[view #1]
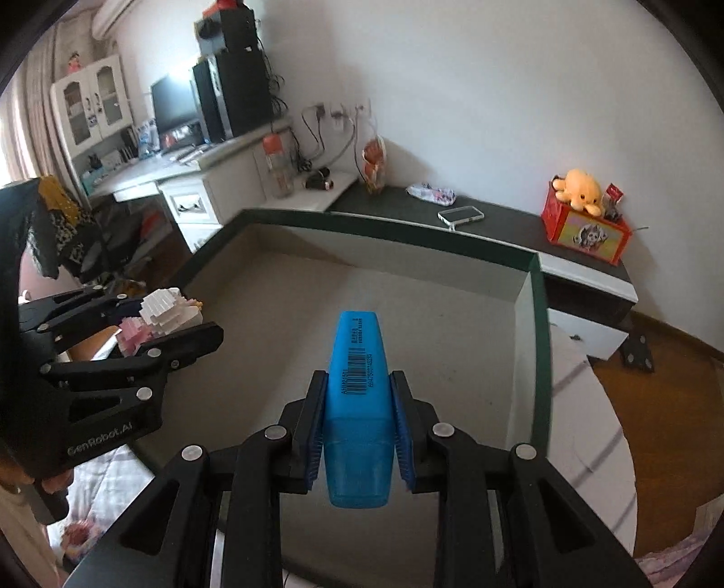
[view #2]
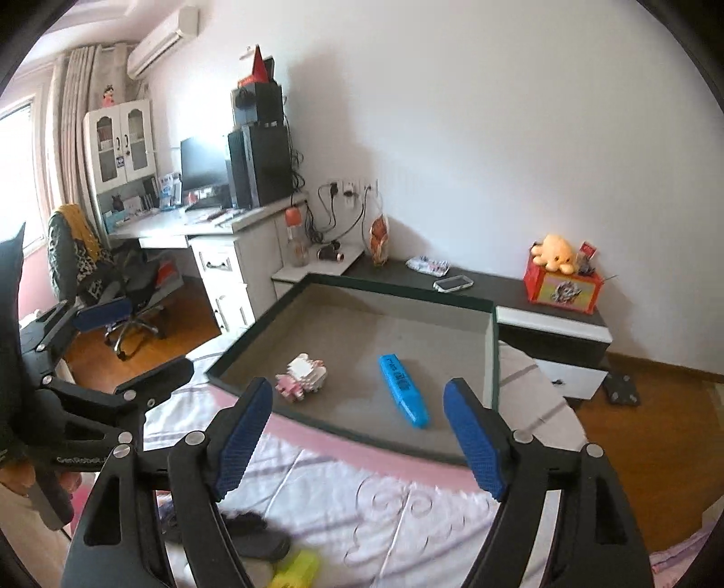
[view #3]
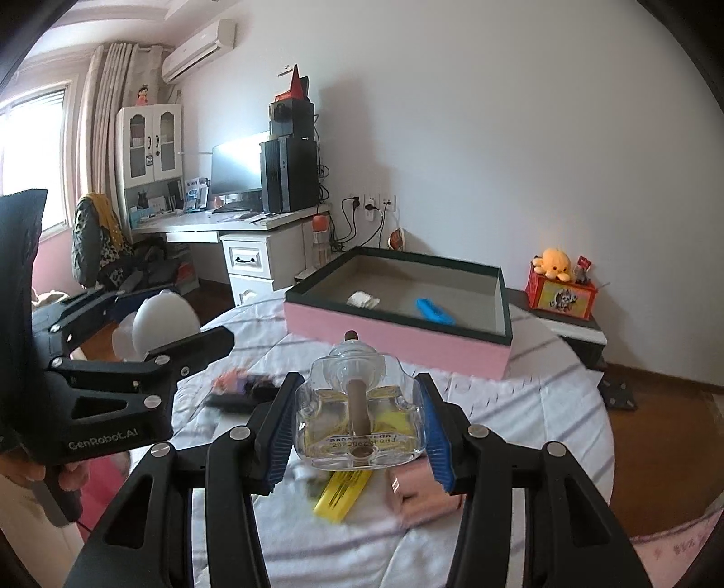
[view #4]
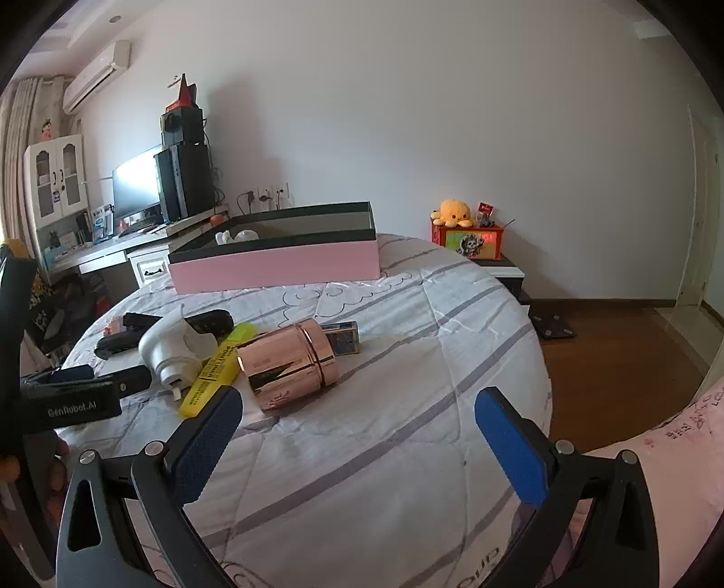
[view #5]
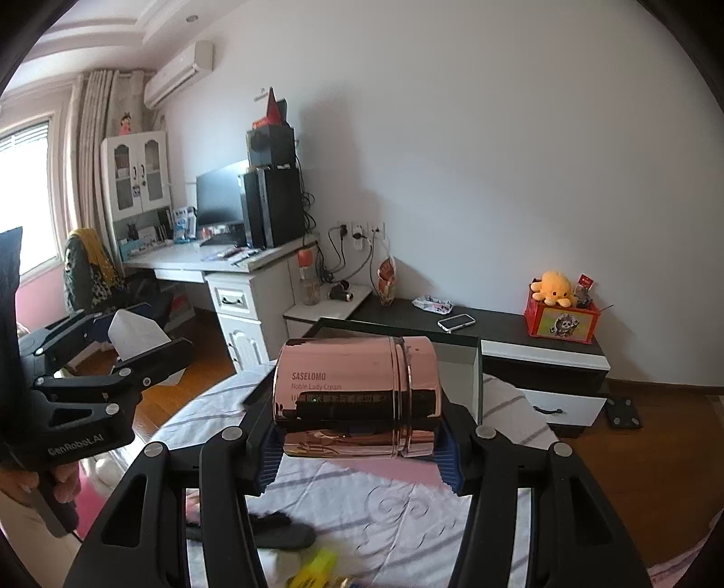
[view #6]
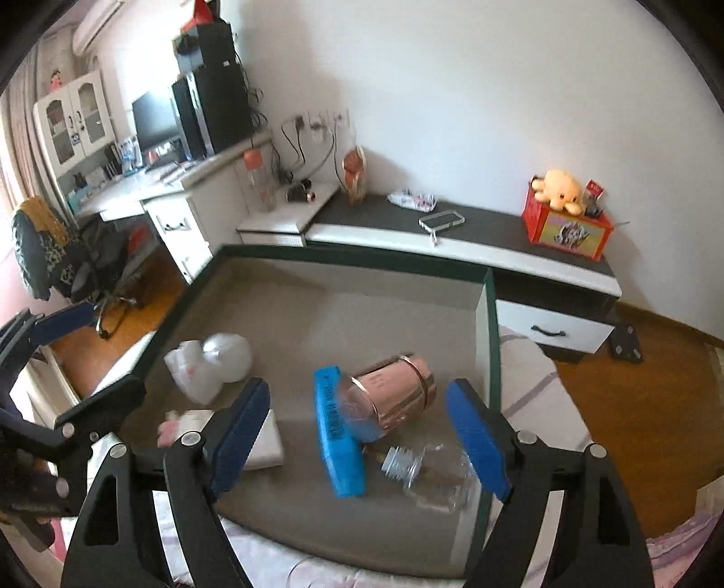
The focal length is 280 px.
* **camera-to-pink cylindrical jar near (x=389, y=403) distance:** 15.6 cm
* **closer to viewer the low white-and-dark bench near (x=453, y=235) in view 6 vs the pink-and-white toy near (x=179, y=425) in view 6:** the pink-and-white toy
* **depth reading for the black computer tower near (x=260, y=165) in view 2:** 101.8 cm
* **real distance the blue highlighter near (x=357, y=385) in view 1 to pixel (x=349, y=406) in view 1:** 1.1 cm
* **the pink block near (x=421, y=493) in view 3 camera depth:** 14.3 cm
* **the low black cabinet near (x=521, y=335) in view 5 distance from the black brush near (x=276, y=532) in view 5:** 114.6 cm
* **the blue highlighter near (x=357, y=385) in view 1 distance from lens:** 10.6 cm
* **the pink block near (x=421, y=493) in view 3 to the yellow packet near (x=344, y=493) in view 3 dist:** 5.6 cm
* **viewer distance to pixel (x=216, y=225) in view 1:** 87.4 cm
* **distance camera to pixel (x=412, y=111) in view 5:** 101.1 cm
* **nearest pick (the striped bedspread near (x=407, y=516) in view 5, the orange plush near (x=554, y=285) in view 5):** the striped bedspread
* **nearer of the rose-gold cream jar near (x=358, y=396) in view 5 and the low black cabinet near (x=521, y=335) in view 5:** the rose-gold cream jar
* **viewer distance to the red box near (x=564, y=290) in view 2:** 88.8 cm
